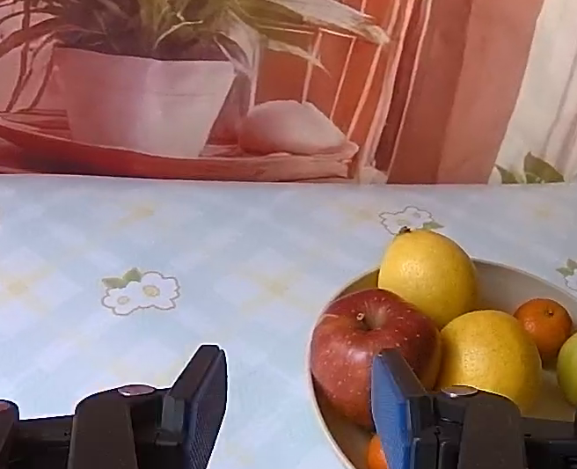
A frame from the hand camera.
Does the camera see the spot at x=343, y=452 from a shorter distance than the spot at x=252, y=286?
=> yes
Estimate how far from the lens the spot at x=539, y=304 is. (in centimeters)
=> The camera's distance to the spot at x=539, y=304 comes out to 34.9 centimeters.
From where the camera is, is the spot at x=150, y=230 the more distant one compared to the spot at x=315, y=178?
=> no
